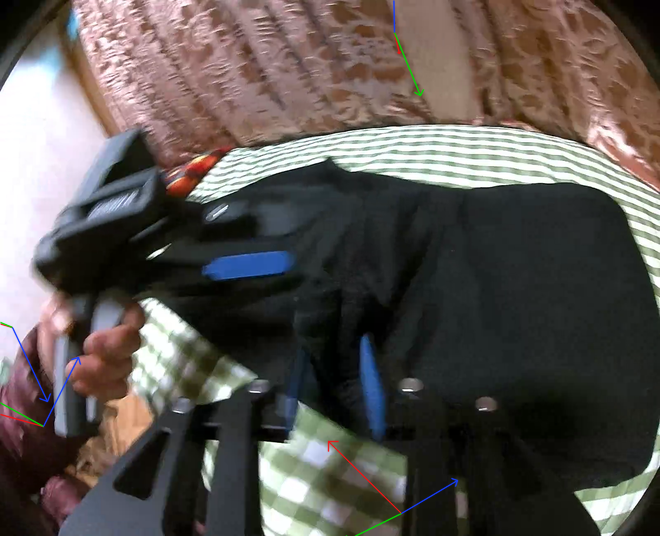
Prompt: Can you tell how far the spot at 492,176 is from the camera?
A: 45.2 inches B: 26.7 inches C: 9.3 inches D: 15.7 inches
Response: C

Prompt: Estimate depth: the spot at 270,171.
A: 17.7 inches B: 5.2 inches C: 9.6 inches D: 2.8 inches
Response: A

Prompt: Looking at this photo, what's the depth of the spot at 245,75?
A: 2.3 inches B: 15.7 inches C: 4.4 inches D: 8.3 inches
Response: B

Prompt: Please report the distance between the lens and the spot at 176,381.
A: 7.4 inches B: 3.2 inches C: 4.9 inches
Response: A

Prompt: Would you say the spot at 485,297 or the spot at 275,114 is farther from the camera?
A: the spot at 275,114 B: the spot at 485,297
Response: A

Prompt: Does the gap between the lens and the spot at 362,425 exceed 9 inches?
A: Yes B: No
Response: B

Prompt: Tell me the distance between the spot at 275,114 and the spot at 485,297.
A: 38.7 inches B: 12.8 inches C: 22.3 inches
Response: C

